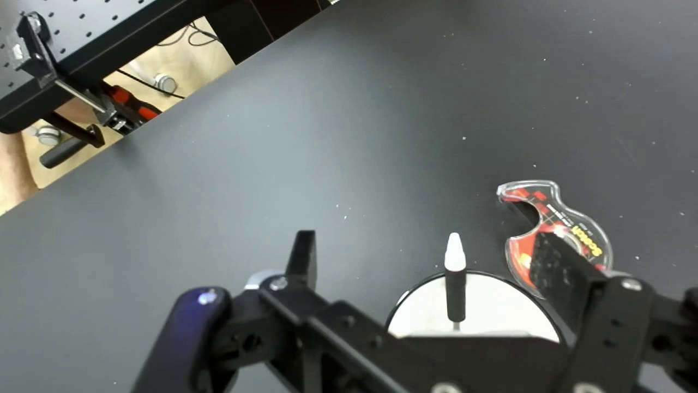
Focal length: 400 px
camera to point x=440, y=100 distance pls
(in cm) Leave out the unit.
35.7
Guess how far point x=188, y=108 is from the lens. (in cm) Leave out the unit.
41.8
Can you measure point x=249, y=168 to point x=655, y=165 in cm? Leave out the unit.
33.2
